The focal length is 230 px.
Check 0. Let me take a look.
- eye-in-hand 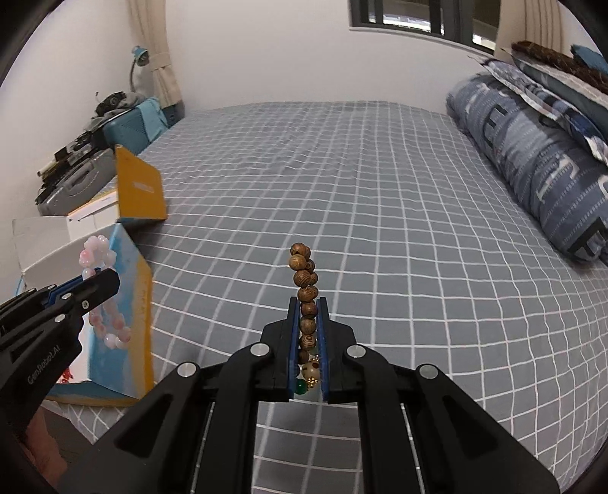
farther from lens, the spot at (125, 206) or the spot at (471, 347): the spot at (125, 206)
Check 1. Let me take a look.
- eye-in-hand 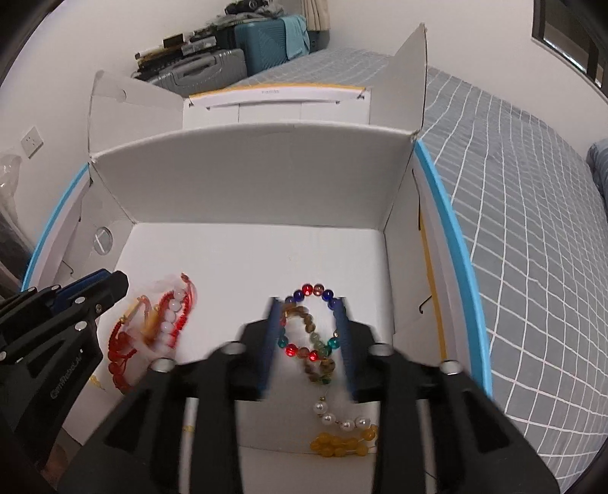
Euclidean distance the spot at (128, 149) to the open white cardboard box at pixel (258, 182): 14.0cm
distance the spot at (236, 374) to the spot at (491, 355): 23.1cm
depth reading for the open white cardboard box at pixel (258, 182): 20.1cm
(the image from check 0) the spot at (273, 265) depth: 34.4cm
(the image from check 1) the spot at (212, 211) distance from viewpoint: 23.5cm
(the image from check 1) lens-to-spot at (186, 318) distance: 19.1cm
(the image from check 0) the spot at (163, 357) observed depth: 23.8cm
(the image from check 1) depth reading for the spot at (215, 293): 20.8cm
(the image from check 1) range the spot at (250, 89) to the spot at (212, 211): 25.6cm
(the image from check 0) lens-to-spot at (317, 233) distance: 39.5cm
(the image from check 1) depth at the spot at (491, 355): 16.0cm
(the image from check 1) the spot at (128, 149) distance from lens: 16.0cm
